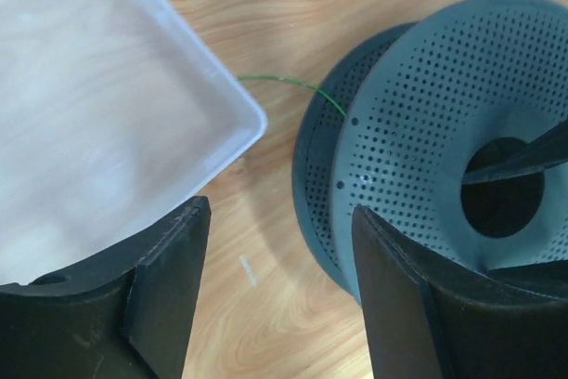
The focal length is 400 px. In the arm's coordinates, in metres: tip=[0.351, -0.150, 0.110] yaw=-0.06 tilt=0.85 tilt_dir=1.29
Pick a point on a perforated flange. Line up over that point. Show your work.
Perforated flange: pixel (497, 68)
Going straight down, the gripper lands at: (243, 183)
Error right in the image ≈ 0.117 m
Error up in the image ≈ 0.065 m
Image right, in the arm's axes = (cos(yaw), sin(yaw)) = (cos(-0.06), sin(-0.06)) = (0.998, -0.060)
Image up, in the arm's axes = (-sin(yaw), cos(yaw)) = (0.060, 0.998)
Move = error right · image right + error up · image up = 0.117 · (0.998, -0.060) + 0.065 · (0.060, 0.998) = (0.121, 0.058) m
Goal = tip + move = (0.351, -0.150) + (0.121, 0.058) = (0.472, -0.092) m
Length of the move = √(0.121² + 0.058²) = 0.134 m
Lined up already (within 0.02 m)? 0.134 ≥ 0.02, so no
